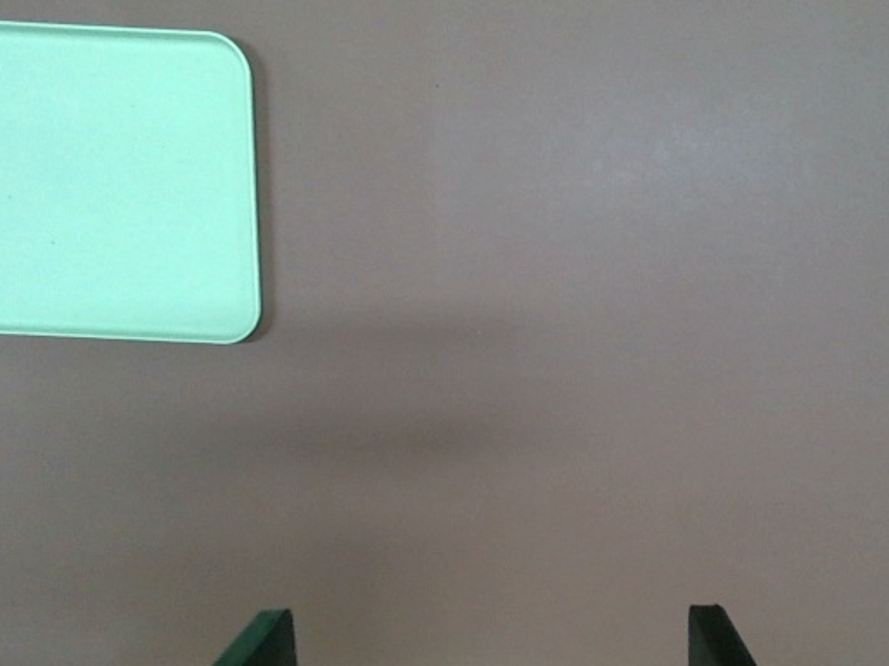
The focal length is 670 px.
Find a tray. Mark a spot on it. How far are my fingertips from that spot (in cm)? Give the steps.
Where the fingertips would meet: at (493, 616), depth ≈ 16.4 cm
Tray: at (120, 146), depth ≈ 58.3 cm
Ahead = object depth - fingertip depth = 58.3 - 16.4 = 41.9 cm
Right of the fingertips ≈ -35.6 cm
Down from the fingertips ≈ -25.9 cm
Distance = √(ahead² + right² + down²) = √(41.9² + (-35.6)² + (-25.9)²) = 60.8 cm
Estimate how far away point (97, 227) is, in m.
0.598
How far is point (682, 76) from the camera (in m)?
0.562
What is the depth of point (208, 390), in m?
0.630
